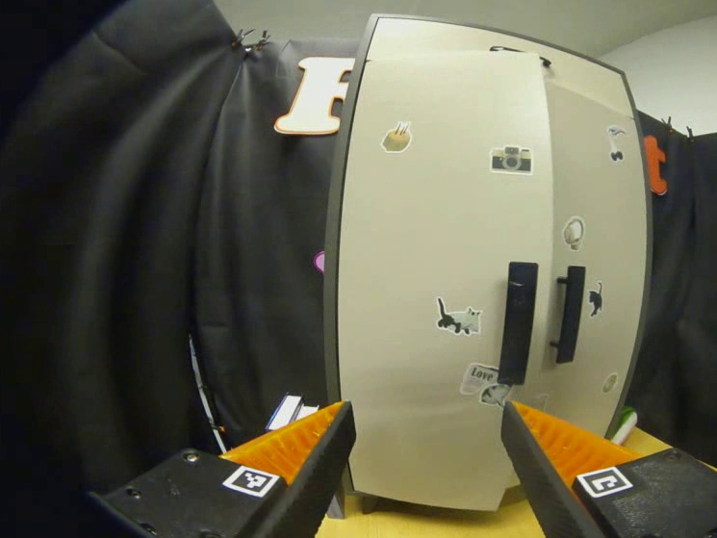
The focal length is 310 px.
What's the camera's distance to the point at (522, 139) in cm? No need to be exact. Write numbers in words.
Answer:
twenty-six centimetres
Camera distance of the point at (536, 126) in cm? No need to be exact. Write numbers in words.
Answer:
twenty-four centimetres
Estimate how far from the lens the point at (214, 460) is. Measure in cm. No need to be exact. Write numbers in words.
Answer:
eight centimetres
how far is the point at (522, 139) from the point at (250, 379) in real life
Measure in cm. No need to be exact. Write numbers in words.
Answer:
eighty-three centimetres
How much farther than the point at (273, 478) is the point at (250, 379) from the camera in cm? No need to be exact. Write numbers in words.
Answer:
sixty-eight centimetres
